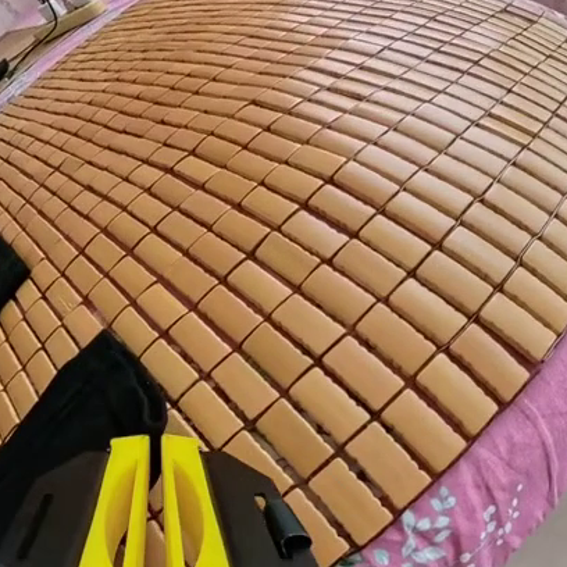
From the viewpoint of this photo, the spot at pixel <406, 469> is 178 millimetres away.
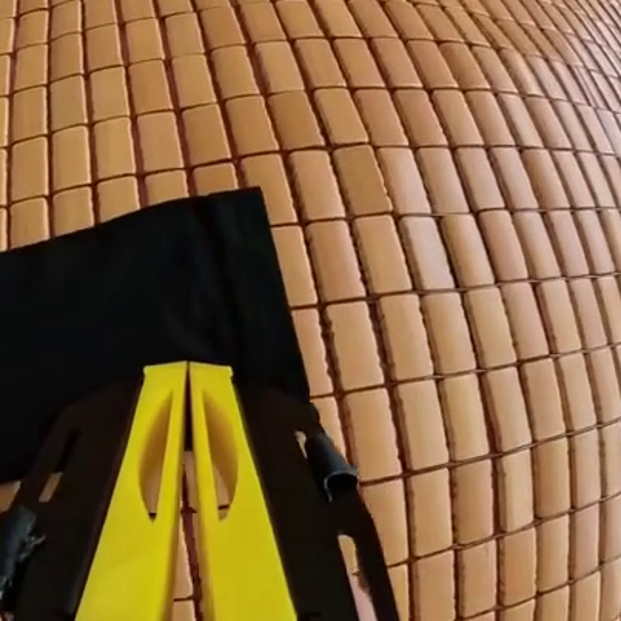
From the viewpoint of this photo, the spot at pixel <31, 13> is 231 millimetres away.
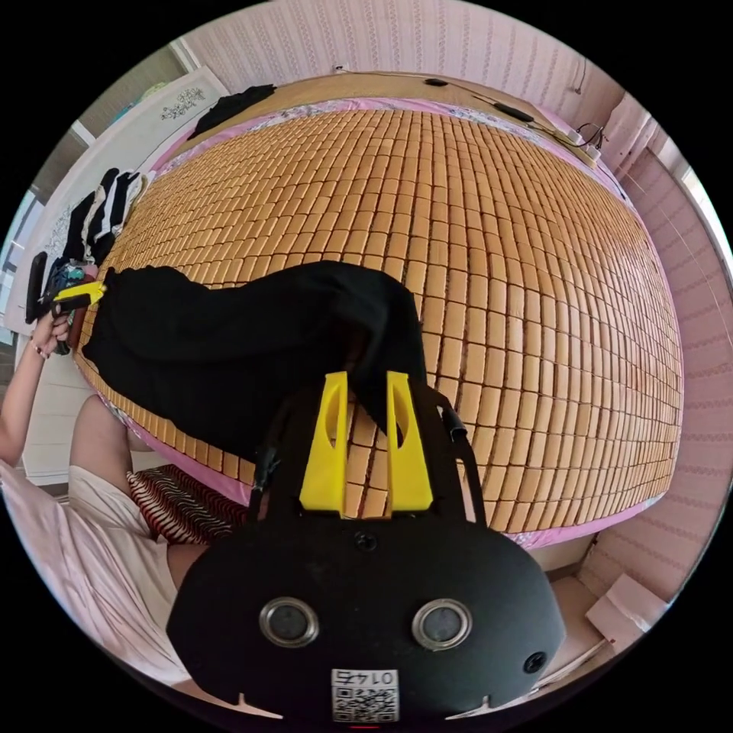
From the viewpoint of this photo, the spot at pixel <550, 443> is 194 millimetres away.
